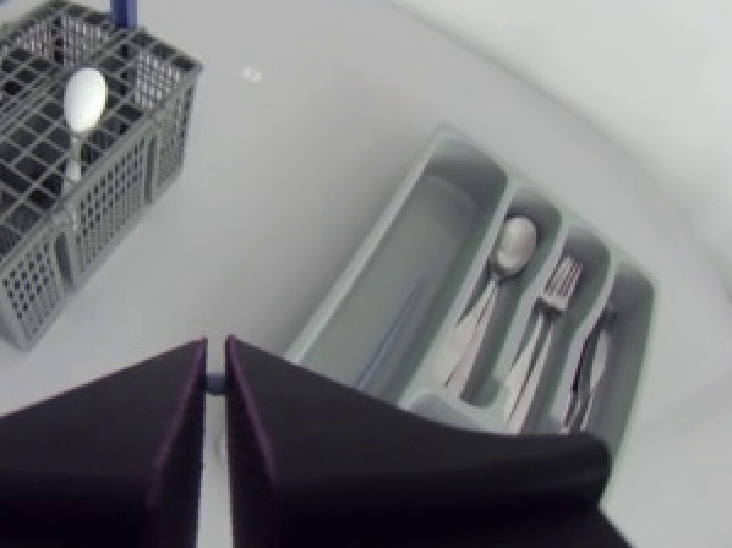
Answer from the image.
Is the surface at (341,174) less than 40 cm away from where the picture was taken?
No.
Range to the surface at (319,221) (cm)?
47.9 cm.
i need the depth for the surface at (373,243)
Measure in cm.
Estimated at 42.1 cm.
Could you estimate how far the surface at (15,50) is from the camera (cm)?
It's about 31.2 cm away.
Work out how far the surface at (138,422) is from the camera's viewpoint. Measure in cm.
About 5.8 cm from the camera.
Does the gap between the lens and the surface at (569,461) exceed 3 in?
No.
